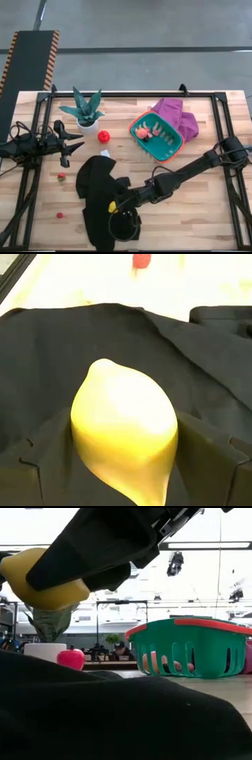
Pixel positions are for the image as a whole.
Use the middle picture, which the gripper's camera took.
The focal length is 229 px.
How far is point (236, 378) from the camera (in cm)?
18.0
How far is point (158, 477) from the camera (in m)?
0.09
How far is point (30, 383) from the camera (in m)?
0.17
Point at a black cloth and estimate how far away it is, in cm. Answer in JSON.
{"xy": [8, 374], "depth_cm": 16.9}
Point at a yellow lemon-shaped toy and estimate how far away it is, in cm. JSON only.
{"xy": [123, 426], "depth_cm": 8.0}
